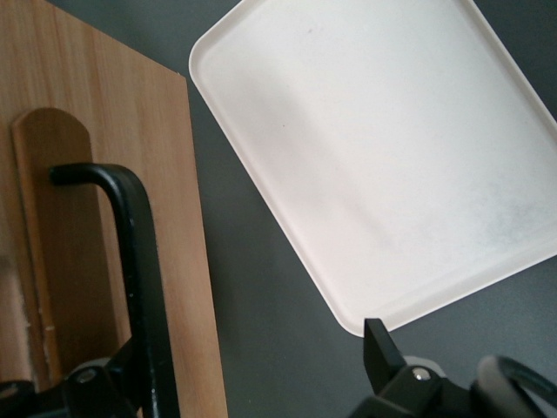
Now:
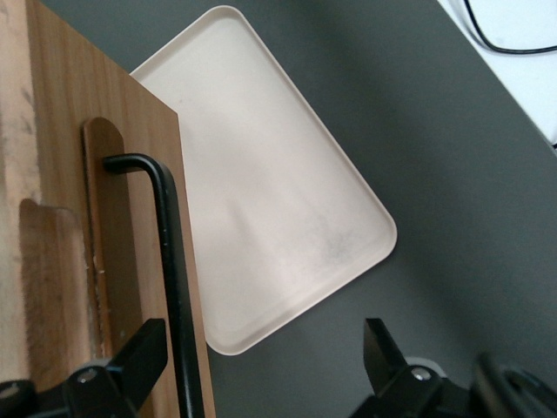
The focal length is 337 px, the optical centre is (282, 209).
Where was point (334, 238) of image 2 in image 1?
[508, 211]
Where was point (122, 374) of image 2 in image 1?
on the gripper
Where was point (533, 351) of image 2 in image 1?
out of view
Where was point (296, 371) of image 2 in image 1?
[440, 361]
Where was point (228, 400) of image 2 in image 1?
[356, 381]
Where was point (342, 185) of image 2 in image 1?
[527, 144]
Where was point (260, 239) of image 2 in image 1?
[408, 208]
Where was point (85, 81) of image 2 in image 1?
moved
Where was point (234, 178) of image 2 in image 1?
[378, 132]
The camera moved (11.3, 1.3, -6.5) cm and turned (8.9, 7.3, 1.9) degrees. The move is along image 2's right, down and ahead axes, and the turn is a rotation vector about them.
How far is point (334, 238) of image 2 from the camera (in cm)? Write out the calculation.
Match in image 1: (508, 211)
Lens distortion: small
With the camera's turn undone = (508, 211) rotated by (-8.9, -7.3, -1.9) degrees = (453, 255)
Parallax in x = 453 - 334 = 119 px
Pixels from centre = 453 - 282 = 171 px
Depth = (focal length × move right - pixels from centre × move ahead) / parallax = (337 × 11.3 - 171 × (-6.5)) / 119 = (3808.1 - (-1111.5)) / 119 = 4919.6 / 119 = 41.3 cm
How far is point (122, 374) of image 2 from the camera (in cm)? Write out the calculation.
Match in image 1: it moves with the camera, so can't triangulate
Depth ≈ 10.5 cm
